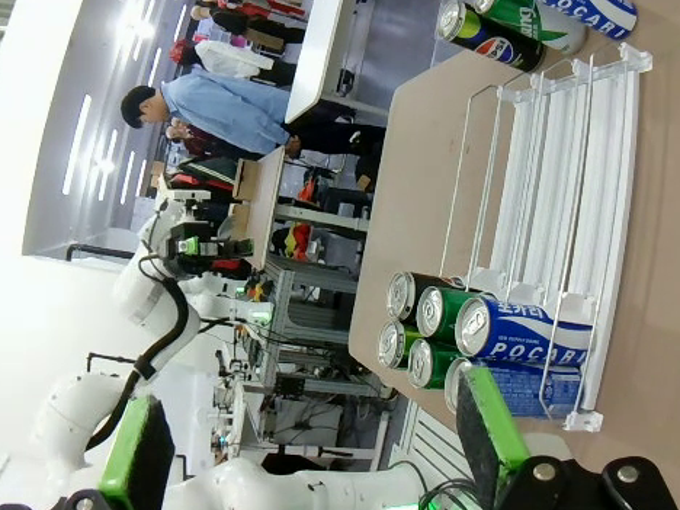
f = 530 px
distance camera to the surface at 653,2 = 0.4 m
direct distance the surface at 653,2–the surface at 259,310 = 2.3 m
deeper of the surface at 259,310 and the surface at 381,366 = the surface at 259,310
